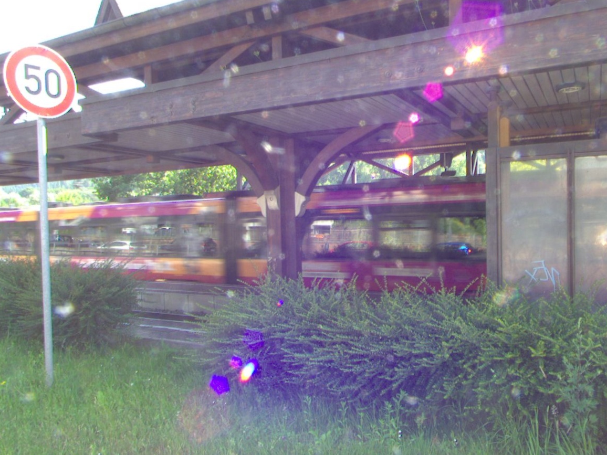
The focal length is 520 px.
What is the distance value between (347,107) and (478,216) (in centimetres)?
911

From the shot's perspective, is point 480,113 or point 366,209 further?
point 366,209

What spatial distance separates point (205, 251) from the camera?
61.4ft

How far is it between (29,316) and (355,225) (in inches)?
508

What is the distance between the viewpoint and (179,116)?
18.6 feet

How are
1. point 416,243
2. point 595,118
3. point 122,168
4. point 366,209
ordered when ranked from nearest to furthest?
point 595,118
point 122,168
point 366,209
point 416,243

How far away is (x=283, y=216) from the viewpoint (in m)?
7.21

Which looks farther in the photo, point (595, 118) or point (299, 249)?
point (299, 249)

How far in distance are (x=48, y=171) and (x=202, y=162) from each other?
3648mm

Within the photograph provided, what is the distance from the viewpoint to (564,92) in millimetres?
4576

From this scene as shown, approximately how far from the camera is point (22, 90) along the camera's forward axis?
4.40 metres

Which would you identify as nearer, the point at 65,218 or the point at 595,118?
the point at 595,118

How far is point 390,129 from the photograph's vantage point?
266 inches

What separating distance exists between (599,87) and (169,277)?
17143mm

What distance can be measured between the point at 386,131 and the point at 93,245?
2190 cm

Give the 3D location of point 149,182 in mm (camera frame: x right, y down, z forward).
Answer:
(-10756, -2985, 36621)

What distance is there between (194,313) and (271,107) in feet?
36.1

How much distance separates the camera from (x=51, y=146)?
732cm

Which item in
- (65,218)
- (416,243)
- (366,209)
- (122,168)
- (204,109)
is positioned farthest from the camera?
(65,218)

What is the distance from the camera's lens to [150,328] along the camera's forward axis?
10.0 metres

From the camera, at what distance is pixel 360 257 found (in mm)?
15396

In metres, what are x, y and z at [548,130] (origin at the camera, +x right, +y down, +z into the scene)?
(3.29, -1.24, 6.78)

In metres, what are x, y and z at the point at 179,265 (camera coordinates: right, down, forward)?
(-4.59, 1.35, 19.33)
